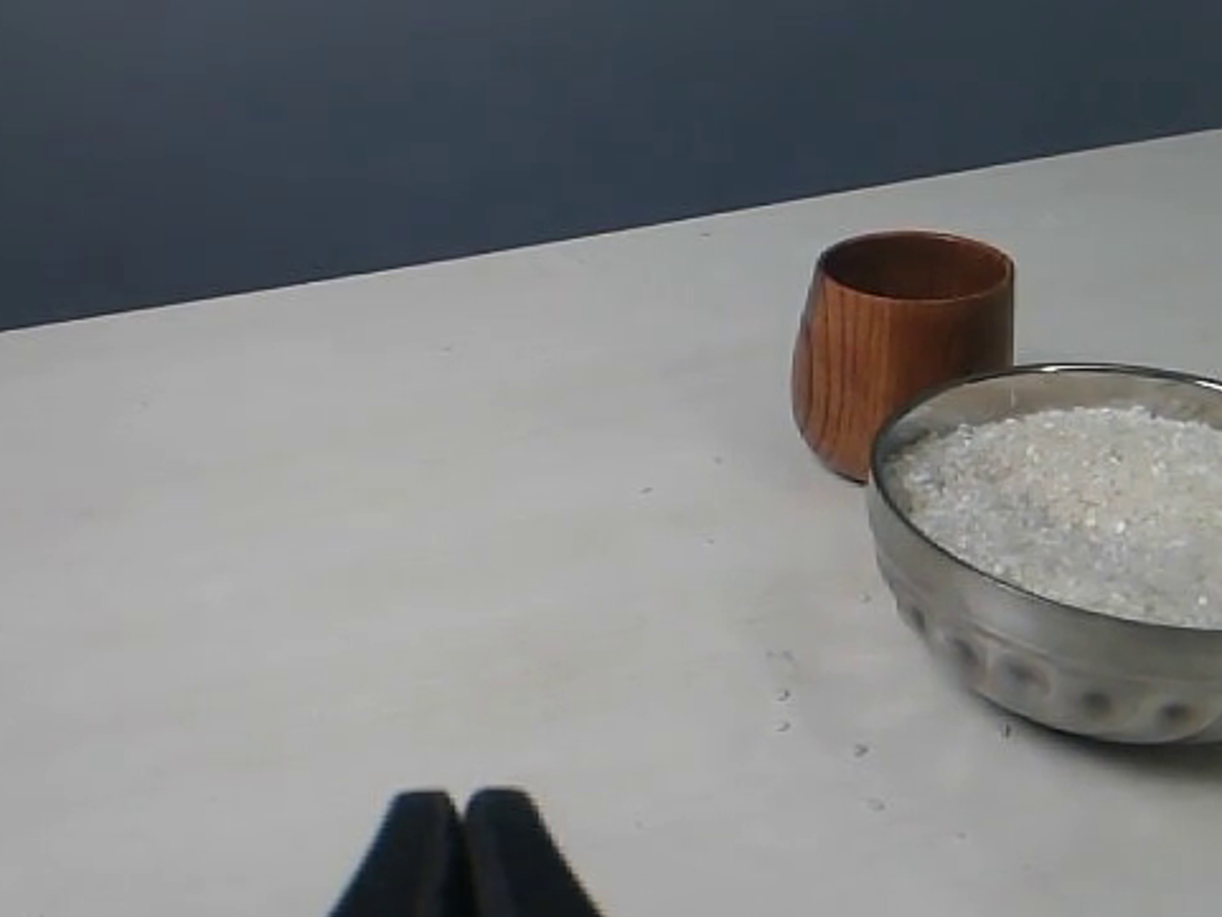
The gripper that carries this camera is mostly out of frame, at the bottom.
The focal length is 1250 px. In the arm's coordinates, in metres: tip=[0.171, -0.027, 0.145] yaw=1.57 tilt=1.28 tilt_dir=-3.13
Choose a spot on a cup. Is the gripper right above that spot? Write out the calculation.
Cup: pixel (910, 311)
Spot straight below the gripper: below the picture
Gap right in the picture ≈ 0.153 m
Gap up in the picture ≈ 0.313 m
Picture right, in the arm's axes = (cos(yaw), sin(yaw)) = (cos(1.57), sin(1.57)) = (0.001, 1.000)
Picture up, in the arm's axes = (-sin(yaw), cos(yaw)) = (-1.000, 0.001)
Move = gap right · picture right + gap up · picture up = 0.153 · (0.001, 1.000) + 0.313 · (-1.000, 0.001) = (-0.313, 0.153) m
Target = tip + move = (0.171, -0.027) + (-0.313, 0.153) = (-0.142, 0.126) m
Distance to move = √((-0.313)² + 0.153²) = 0.348 m
Lined up (within 0.02 m)? 0.348 ≥ 0.02, so no
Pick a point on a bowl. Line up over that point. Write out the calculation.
Bowl: pixel (1078, 671)
Spot straight below the gripper: below the picture
Gap right in the picture ≈ 0.153 m
Gap up in the picture ≈ 0.157 m
Picture right, in the arm's axes = (cos(yaw), sin(yaw)) = (cos(1.57), sin(1.57)) = (0.001, 1.000)
Picture up, in the arm's axes = (-sin(yaw), cos(yaw)) = (-1.000, 0.001)
Move = gap right · picture right + gap up · picture up = 0.153 · (0.001, 1.000) + 0.157 · (-1.000, 0.001) = (-0.157, 0.153) m
Target = tip + move = (0.171, -0.027) + (-0.157, 0.153) = (0.014, 0.126) m
Distance to move = √((-0.157)² + 0.153²) = 0.219 m
Lined up to begin with (within 0.02 m)? 0.219 ≥ 0.02, so no
